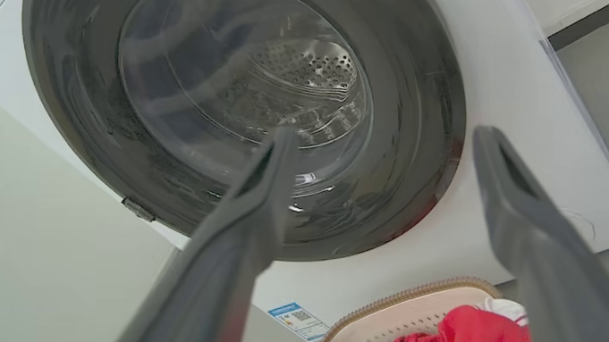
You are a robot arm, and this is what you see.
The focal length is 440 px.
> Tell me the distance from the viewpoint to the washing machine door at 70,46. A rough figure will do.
Somewhere near 50 cm.
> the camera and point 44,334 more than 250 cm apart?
No.
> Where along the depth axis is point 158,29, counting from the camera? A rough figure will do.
I'd estimate 50 cm.
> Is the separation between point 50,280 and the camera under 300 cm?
Yes.
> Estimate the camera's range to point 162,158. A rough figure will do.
Approximately 62 cm.
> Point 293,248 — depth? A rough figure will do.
Roughly 63 cm.
